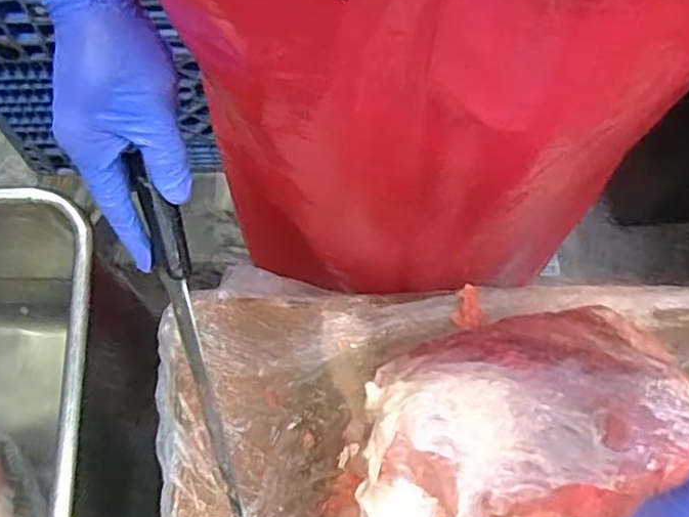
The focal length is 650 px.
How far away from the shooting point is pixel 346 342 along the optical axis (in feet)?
1.925

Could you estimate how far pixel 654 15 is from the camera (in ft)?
0.838

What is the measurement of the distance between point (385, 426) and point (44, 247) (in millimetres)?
800

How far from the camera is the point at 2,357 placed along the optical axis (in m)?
1.038

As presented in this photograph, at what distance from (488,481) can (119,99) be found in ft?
1.027

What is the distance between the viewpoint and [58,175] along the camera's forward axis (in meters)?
1.450

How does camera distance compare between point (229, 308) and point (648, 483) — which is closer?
point (648, 483)

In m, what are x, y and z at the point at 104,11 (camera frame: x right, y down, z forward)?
(-0.134, -0.138, 0.360)

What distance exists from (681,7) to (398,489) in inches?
11.93

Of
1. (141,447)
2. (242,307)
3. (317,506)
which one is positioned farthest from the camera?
(141,447)

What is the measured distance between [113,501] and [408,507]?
2.093 ft

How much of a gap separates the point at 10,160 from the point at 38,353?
1.957 ft

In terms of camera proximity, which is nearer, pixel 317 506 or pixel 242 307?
pixel 317 506

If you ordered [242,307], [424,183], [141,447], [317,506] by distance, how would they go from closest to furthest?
[424,183] < [317,506] < [242,307] < [141,447]

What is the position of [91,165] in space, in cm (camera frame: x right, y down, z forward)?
(-15.2, -5.6, 38.5)

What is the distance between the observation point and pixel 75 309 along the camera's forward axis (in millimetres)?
634

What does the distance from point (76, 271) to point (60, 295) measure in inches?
18.27

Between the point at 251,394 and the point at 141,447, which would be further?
the point at 141,447

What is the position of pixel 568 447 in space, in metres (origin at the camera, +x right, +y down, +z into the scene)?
(0.133, 0.113, 0.398)

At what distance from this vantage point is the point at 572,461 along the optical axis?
396mm

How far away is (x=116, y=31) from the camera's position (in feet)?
1.188

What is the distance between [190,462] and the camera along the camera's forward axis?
1.769 ft

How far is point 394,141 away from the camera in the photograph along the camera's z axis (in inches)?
13.91
